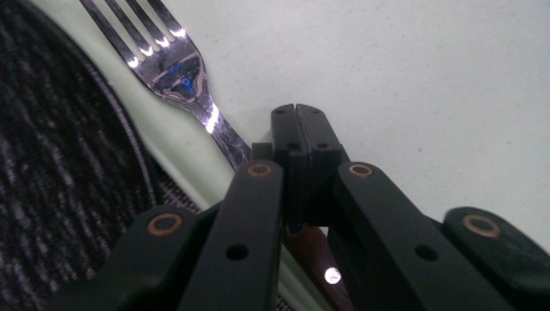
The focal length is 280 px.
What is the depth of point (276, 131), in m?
0.089
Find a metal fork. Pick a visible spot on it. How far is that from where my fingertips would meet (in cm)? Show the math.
Where the fingertips would meet: pixel (287, 143), depth ≈ 10.8 cm
Metal fork: pixel (169, 69), depth ≈ 10.4 cm
Ahead = object depth - fingertip depth = 10.4 - 10.8 = -0.4 cm
Right of the fingertips ≈ -4.4 cm
Down from the fingertips ≈ -2.8 cm
Total distance = √(ahead² + right² + down²) = √((-0.4)² + (-4.4)² + (-2.8)²) = 5.2 cm
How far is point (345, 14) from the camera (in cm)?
11.5
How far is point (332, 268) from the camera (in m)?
0.095
